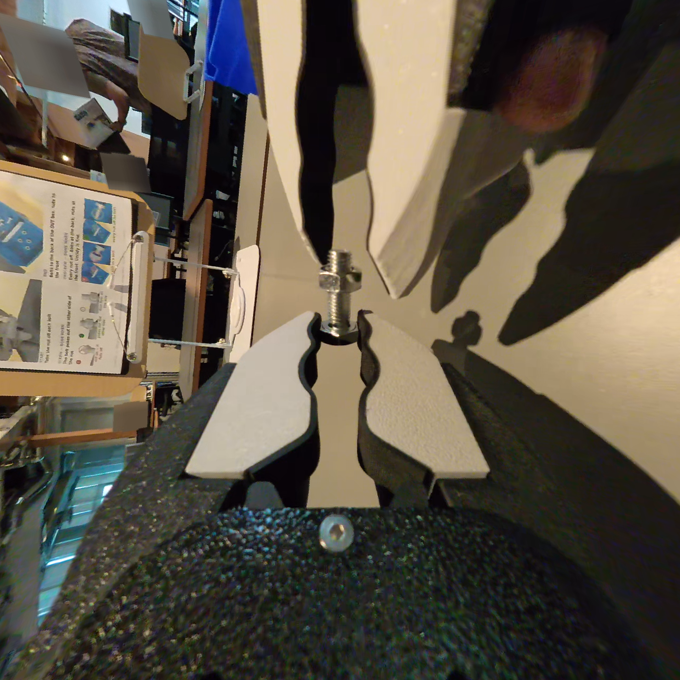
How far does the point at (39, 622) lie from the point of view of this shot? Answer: Approximately 193.0 inches.
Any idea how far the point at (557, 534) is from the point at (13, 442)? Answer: Straight line: 280.8 inches.
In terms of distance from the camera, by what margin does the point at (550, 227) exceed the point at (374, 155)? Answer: Depth difference is 1.9 inches.
